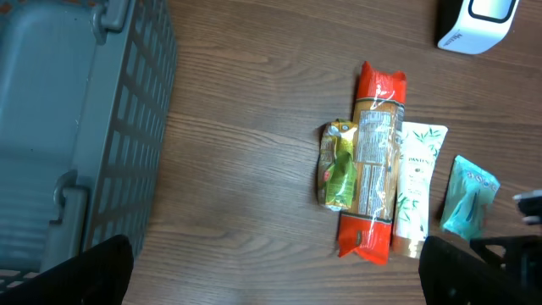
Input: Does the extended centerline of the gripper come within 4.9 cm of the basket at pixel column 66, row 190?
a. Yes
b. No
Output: b.
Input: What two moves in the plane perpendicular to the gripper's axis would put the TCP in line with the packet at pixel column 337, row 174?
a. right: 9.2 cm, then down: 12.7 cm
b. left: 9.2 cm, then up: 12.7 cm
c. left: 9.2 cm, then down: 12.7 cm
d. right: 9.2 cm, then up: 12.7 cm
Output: a.
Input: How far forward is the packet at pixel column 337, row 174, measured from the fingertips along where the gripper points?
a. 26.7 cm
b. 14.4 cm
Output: a.
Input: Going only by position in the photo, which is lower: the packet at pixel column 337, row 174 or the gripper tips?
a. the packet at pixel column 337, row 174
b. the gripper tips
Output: b.
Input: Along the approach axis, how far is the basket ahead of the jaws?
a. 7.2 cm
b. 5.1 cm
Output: b.
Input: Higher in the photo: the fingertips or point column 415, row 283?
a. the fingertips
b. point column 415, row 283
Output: a.
